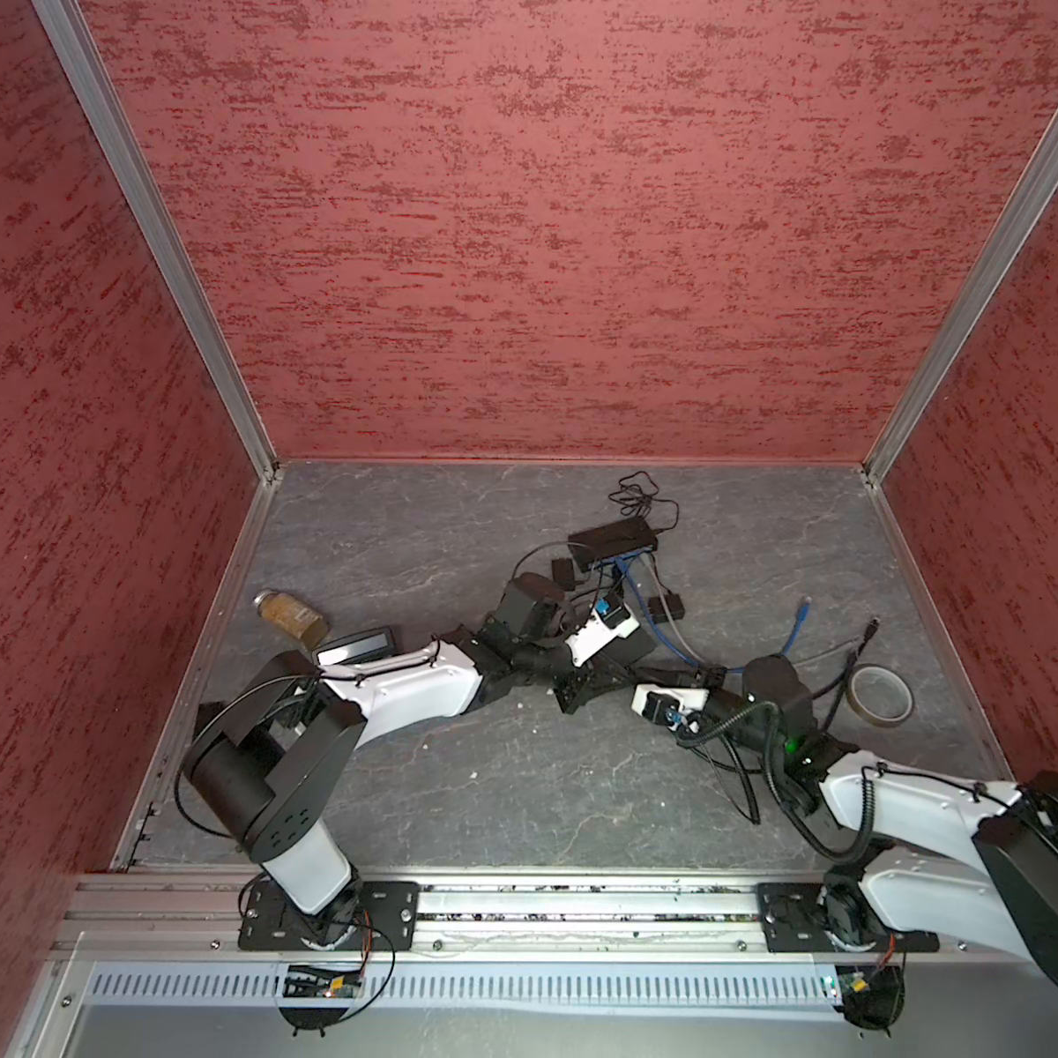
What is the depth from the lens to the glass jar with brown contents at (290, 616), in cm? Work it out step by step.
Edges: (255, 595), (325, 638)
Physical span: about 12.9 cm
Apparent span = sqrt((325 - 255)^2 + (638 - 595)^2) = 82 px
Focal length: about 640 px
Depth = focal length * physical span / apparent span = 640 * 12.9 / 82 = 100.7 cm
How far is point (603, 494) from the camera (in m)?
1.20
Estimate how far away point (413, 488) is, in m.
1.21
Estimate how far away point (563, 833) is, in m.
0.82
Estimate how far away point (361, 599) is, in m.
1.04
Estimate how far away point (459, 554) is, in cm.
110.2
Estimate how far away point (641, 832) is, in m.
0.82
